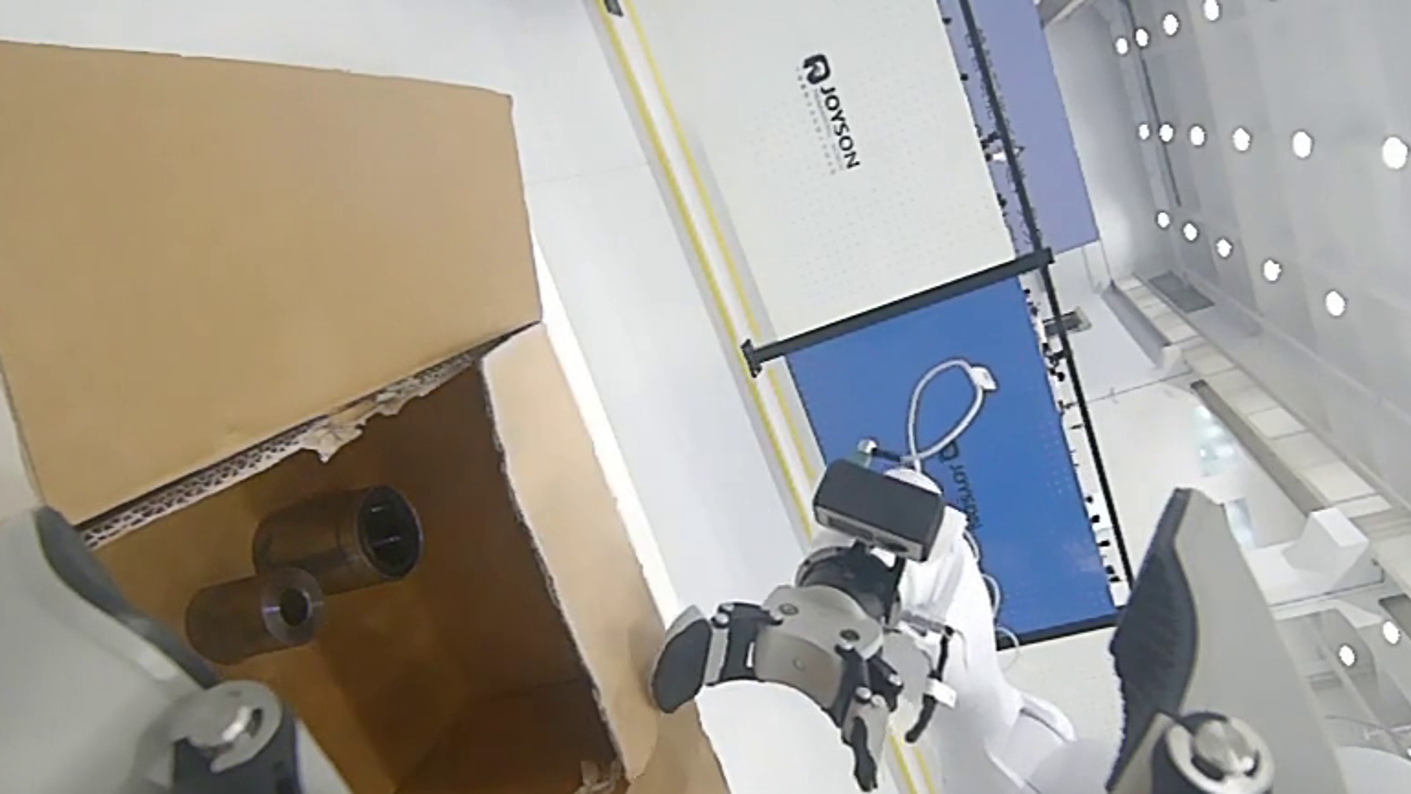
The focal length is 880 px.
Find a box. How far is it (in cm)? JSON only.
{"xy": [248, 288], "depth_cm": 27.7}
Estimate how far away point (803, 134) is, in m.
2.943
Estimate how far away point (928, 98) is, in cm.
280.4
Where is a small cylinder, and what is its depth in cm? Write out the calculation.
Position in the image: (361, 536)
Edges: (326, 494), (347, 589)
Size in pixels = sqrt((347 - 326)^2 + (589 - 494)^2) = 97 px
Real size ≈ 5.1 cm
Distance = focal length * real size / size in pixels = 880 * 5.1 / 97 = 46.3 cm
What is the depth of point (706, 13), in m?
2.901
